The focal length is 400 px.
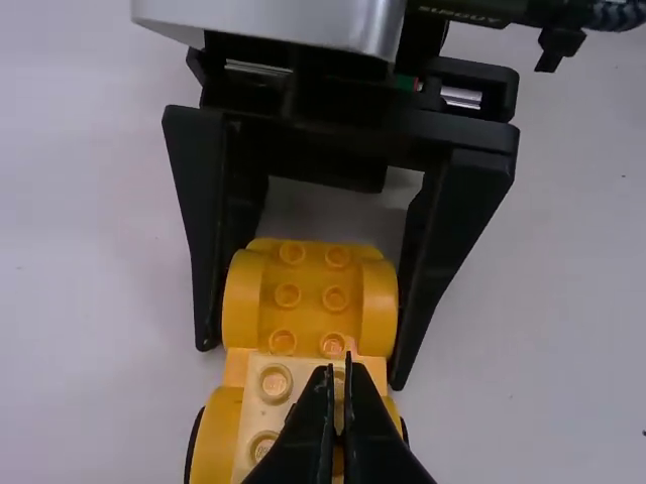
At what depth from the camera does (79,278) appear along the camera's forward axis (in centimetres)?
14.8

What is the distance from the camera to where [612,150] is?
0.670 ft

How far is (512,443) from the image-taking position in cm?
13.2

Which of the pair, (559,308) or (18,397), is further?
(559,308)

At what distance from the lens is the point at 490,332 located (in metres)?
0.151

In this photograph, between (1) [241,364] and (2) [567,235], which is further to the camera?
(2) [567,235]

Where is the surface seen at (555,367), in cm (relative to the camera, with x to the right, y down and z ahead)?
(8.4, 4.6, 14.6)

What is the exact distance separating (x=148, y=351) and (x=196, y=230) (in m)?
0.051

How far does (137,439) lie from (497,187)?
133mm

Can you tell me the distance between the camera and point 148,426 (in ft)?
0.414

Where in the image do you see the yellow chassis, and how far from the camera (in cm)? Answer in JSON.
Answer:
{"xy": [311, 318], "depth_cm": 12.5}

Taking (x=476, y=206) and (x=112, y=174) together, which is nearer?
(x=476, y=206)

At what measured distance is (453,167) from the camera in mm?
106

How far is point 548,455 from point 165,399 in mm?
130

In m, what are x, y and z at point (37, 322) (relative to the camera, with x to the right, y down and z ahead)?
(-0.105, 0.027, 0.139)

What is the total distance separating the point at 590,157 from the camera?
0.201 m

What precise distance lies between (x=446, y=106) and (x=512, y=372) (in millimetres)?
98

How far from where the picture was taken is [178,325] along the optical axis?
0.469ft
